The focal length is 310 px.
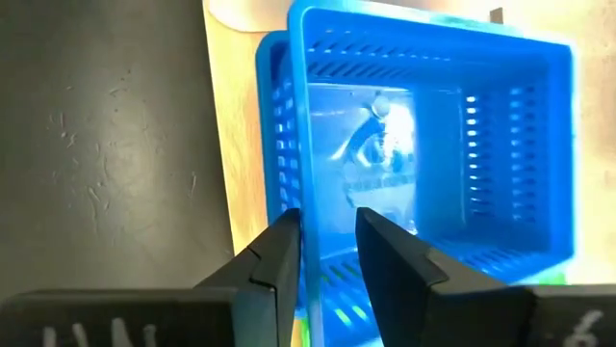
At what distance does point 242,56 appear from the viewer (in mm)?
172

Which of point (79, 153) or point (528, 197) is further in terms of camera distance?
point (79, 153)

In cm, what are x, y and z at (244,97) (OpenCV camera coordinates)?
(-3.2, -4.1, 16.6)

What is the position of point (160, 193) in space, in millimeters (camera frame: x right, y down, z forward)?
(-140, 18, 300)

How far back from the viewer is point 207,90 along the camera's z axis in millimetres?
309

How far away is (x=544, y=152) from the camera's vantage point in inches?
7.81

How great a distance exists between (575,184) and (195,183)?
0.296 m

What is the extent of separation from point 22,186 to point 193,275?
166mm

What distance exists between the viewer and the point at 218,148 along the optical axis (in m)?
0.314

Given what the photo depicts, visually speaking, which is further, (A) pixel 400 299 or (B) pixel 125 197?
(B) pixel 125 197

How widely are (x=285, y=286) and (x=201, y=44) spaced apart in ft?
0.968

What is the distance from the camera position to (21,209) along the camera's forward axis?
0.882 ft

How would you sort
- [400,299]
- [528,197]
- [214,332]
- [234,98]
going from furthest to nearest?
[528,197] > [234,98] > [400,299] > [214,332]

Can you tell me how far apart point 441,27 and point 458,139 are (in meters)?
0.128

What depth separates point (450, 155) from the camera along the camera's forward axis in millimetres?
242

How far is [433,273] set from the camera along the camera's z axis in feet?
0.204

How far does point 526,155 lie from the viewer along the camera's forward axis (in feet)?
0.687
